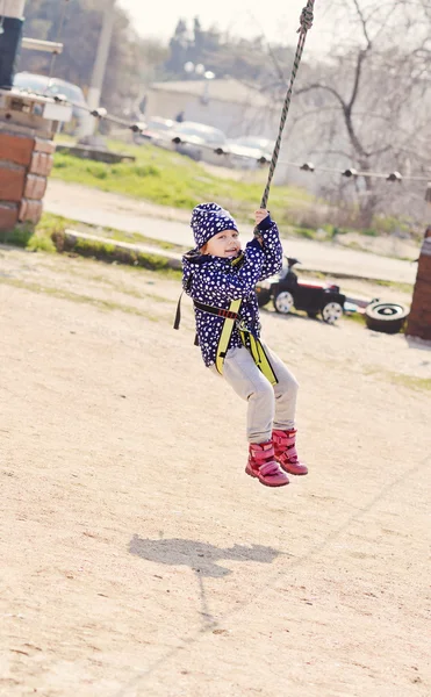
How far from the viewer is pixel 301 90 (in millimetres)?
28891

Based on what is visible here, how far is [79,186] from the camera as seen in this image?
2416 centimetres

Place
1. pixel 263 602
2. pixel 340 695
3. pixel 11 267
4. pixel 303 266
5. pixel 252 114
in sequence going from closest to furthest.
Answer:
pixel 340 695 < pixel 263 602 < pixel 11 267 < pixel 303 266 < pixel 252 114

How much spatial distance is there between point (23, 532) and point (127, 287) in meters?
8.21

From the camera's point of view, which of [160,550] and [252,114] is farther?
[252,114]

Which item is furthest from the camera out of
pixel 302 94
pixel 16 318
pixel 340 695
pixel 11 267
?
pixel 302 94

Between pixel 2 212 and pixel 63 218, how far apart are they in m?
2.28

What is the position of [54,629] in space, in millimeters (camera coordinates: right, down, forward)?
(-508, 883, 3904)

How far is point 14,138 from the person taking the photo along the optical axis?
547 inches

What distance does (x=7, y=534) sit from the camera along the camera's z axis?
4.74 metres

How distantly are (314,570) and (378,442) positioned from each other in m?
3.26

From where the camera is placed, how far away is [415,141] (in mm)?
28344

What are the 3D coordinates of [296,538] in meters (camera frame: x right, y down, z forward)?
(0.37, 0.87, 5.70)

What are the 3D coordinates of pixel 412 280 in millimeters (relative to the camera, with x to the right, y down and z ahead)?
(3088, -1063, 19391)

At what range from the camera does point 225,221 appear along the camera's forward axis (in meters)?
5.85

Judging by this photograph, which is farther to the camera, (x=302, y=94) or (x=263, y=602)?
(x=302, y=94)

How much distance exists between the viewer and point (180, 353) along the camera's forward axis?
32.9 feet

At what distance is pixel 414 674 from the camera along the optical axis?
420 centimetres

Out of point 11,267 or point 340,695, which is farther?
point 11,267

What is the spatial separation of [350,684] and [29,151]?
1081 centimetres

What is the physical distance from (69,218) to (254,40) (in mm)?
16816

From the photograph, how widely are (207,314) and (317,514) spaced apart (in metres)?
1.19

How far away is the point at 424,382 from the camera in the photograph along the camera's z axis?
11242mm
